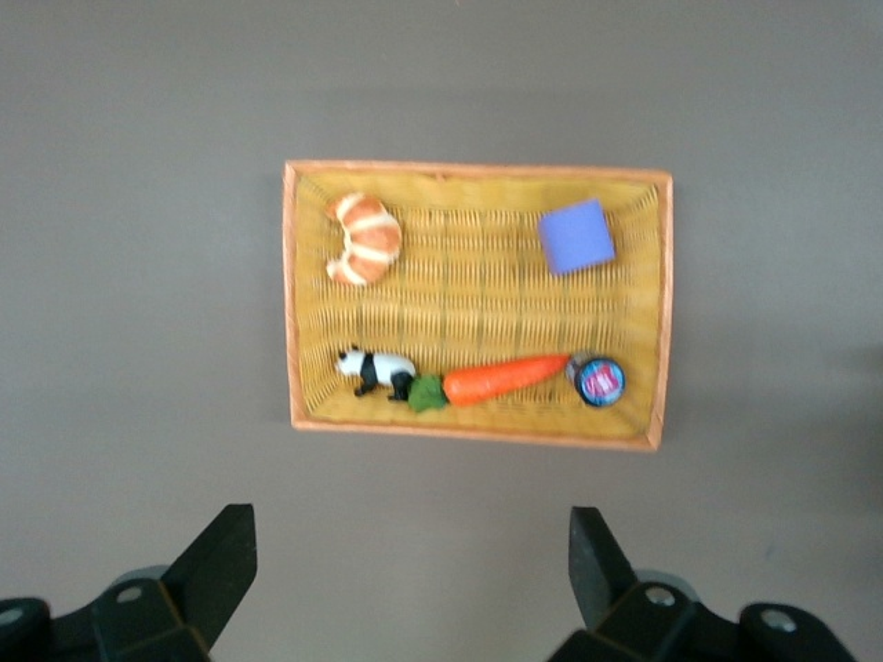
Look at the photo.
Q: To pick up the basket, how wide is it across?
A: 10.9 inches
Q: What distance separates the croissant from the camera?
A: 21.8 inches
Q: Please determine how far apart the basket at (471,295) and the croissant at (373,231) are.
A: 5.2 inches
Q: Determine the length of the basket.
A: 15.6 inches
